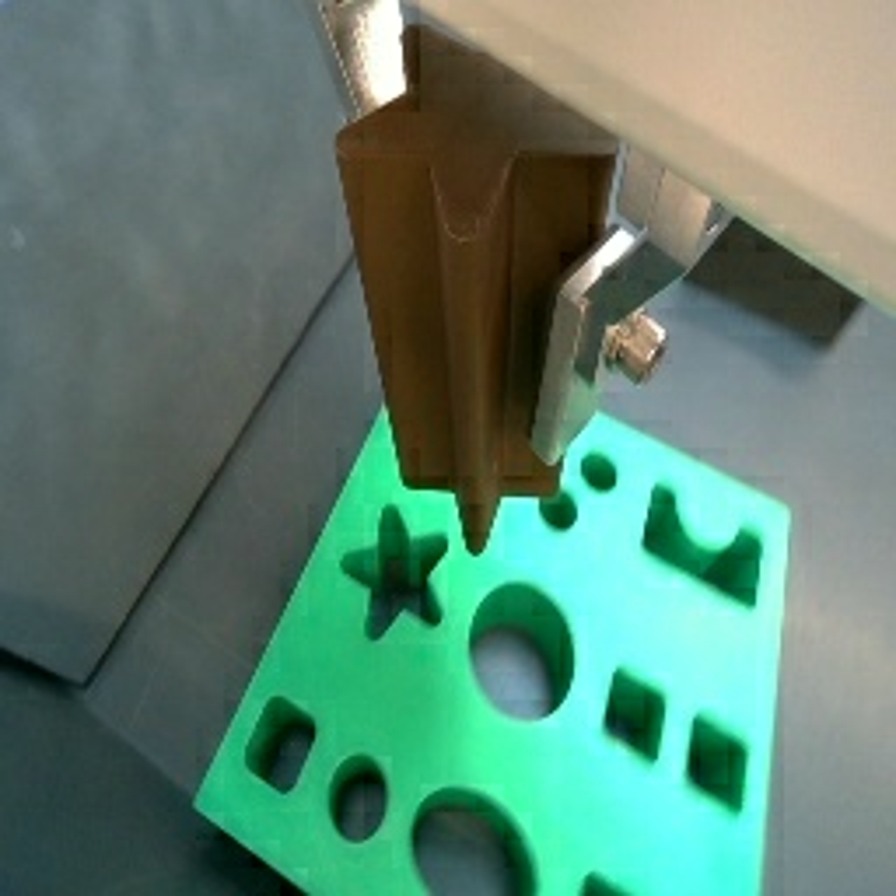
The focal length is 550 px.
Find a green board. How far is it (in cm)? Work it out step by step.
Position in the image: (649, 593)
Opposite edges: (267, 656), (778, 656)
Apparent size = 778 − 267 = 511 px
True size ≈ 25.5 cm
Distance from the camera = focal length × true size / apparent size = 550 × 25.5 / 511 = 27.4 cm
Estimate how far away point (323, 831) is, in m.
0.23
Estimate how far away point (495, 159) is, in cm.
10.7
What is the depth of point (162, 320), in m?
0.33
